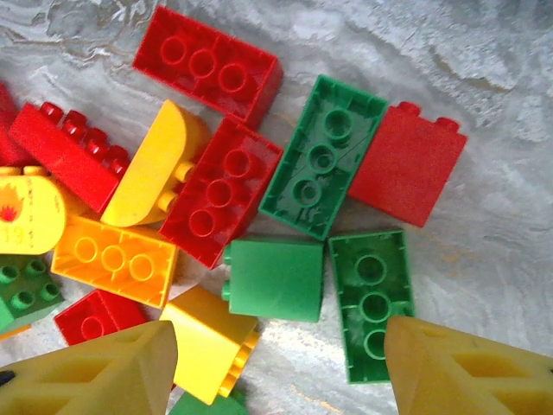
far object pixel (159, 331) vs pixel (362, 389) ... Pixel (362, 389)
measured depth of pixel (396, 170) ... 130 millimeters
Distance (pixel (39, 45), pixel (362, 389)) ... 259 millimeters
